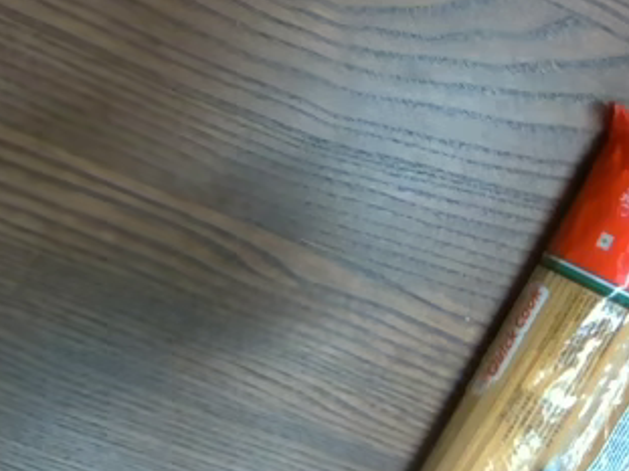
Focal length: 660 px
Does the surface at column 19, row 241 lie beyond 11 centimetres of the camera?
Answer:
yep
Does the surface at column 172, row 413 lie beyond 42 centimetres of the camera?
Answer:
nope
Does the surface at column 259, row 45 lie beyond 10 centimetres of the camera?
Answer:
yep
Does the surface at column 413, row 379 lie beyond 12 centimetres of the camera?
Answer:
yep
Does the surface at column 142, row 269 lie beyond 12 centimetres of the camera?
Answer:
yep
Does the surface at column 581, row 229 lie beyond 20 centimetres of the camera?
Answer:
yep
